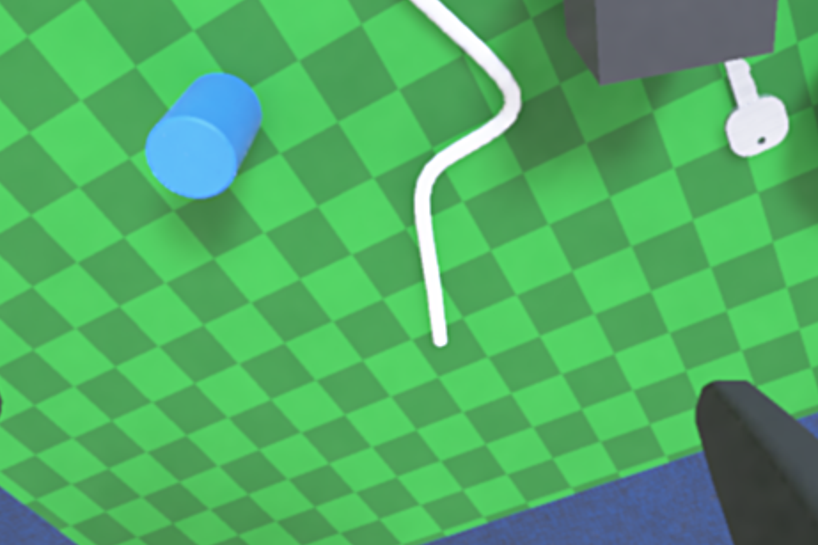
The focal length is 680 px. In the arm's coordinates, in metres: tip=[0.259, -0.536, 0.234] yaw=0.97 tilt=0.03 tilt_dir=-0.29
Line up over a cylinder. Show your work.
Cylinder: at (204, 135)
Going straight down, the gripper lands at: (394, 16)
Error right in the image ≈ -0.069 m
Error up in the image ≈ -0.032 m
Image right, in the arm's axes = (cos(yaw), sin(yaw)) = (cos(0.97), sin(0.97)) = (0.565, 0.825)
Image up, in the arm's axes = (-sin(yaw), cos(yaw)) = (-0.825, 0.565)
Move = error right × image right + error up × image up = -0.069 × (0.565, 0.825) + (-0.032) × (-0.825, 0.565) = (-0.013, -0.075) m
Goal = tip + move = (0.259, -0.536) + (-0.013, -0.075) = (0.246, -0.611) m
Distance to move = √((-0.013)² + (-0.075)²) = 0.076 m
Lined up already (within 0.02 m)? 0.076 ≥ 0.02, so no
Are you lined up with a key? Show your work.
Key: at (751, 114)
Going straight down, the gripper lands at: (394, 16)
Error right in the image ≈ 0.157 m
Error up in the image ≈ -0.039 m
Image right, in the arm's axes = (cos(yaw), sin(yaw)) = (cos(0.97), sin(0.97)) = (0.565, 0.825)
Image up, in the arm's axes = (-sin(yaw), cos(yaw)) = (-0.825, 0.565)
Move = error right × image right + error up × image up = 0.157 × (0.565, 0.825) + (-0.039) × (-0.825, 0.565) = (0.121, 0.107) m
Goal = tip + move = (0.259, -0.536) + (0.121, 0.107) = (0.380, -0.429) m
Distance to move = √(0.121² + 0.107²) = 0.162 m
Lined up (within 0.02 m)? 0.162 ≥ 0.02, so no
